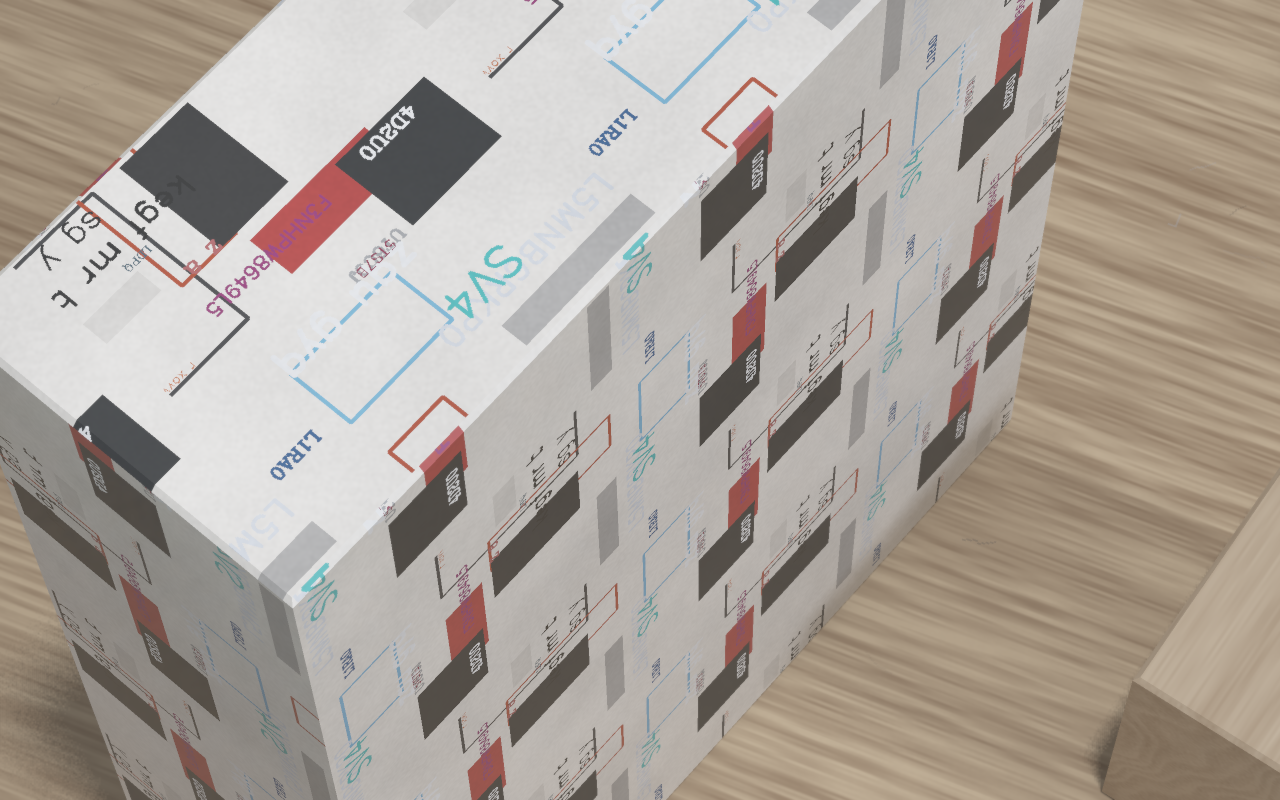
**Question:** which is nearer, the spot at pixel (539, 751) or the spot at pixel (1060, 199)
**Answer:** The spot at pixel (539, 751) is closer.

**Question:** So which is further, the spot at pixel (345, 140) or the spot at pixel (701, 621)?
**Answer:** The spot at pixel (701, 621) is more distant.

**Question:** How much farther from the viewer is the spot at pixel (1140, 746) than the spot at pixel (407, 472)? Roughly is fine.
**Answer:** It's 18 cm deeper.

